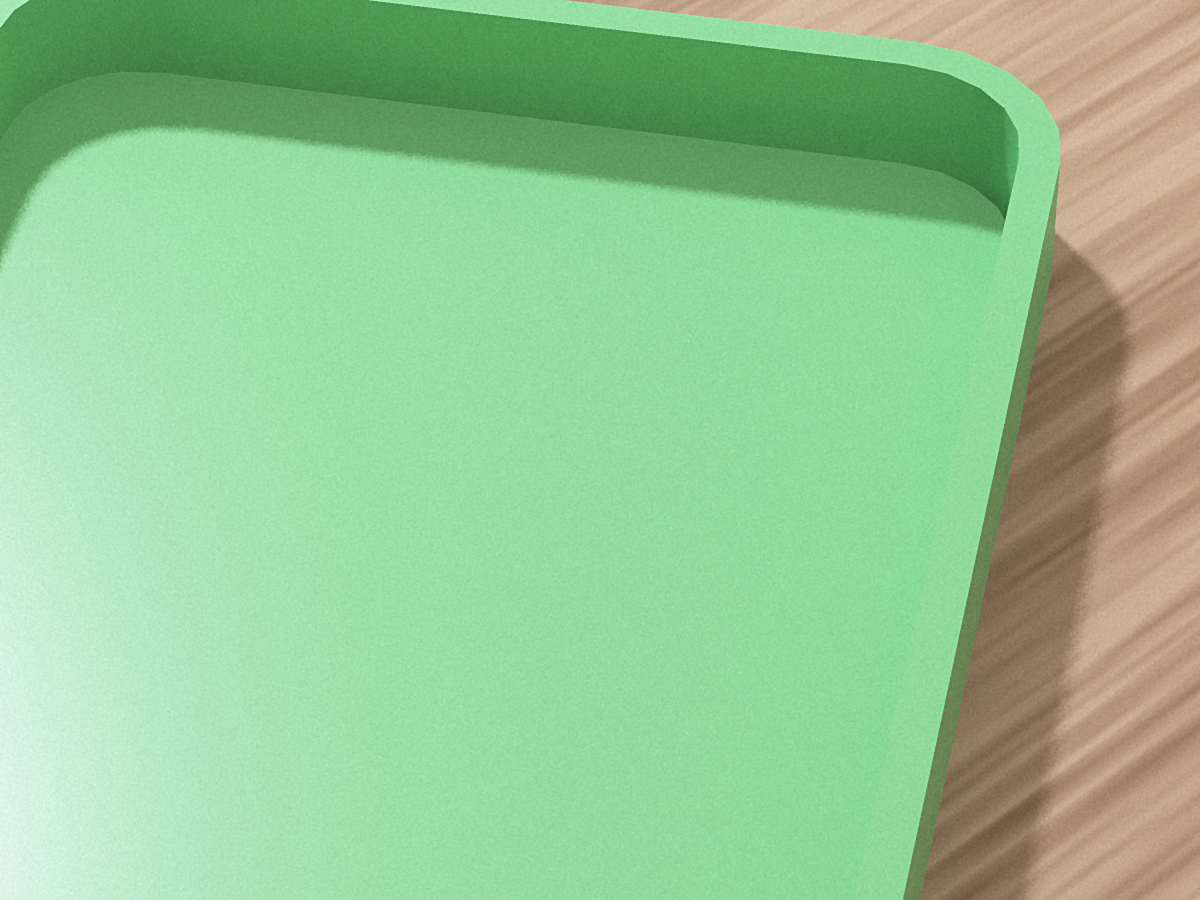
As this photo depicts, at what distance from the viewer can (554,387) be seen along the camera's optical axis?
0.94m

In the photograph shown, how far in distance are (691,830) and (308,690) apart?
0.07 metres

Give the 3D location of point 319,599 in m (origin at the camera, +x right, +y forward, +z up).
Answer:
(-0.050, 0.889, -0.027)

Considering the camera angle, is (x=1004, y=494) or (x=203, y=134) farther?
(x=203, y=134)

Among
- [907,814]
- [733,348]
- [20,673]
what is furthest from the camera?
[733,348]

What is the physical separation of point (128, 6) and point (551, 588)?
0.18 m

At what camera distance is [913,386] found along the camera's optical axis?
0.94 m

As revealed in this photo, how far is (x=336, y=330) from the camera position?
37.30 inches

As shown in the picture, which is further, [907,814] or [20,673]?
[20,673]

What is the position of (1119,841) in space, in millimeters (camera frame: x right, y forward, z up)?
(89, 848, -67)

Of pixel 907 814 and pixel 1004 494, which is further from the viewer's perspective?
pixel 1004 494

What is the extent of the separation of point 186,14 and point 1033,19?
176 mm

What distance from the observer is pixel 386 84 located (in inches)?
39.41

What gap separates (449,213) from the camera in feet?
3.20

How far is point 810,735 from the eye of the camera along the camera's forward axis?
33.99 inches

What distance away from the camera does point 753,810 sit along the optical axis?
2.786 feet

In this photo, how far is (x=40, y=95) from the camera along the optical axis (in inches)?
39.52

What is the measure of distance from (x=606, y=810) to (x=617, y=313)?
0.14m

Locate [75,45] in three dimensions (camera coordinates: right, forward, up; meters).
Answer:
(-0.106, 1.003, 0.082)

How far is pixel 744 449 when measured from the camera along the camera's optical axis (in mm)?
921

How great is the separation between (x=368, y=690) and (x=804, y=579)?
0.272ft

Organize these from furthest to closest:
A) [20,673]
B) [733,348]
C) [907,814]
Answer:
[733,348]
[20,673]
[907,814]

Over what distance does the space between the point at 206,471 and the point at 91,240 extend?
74 millimetres
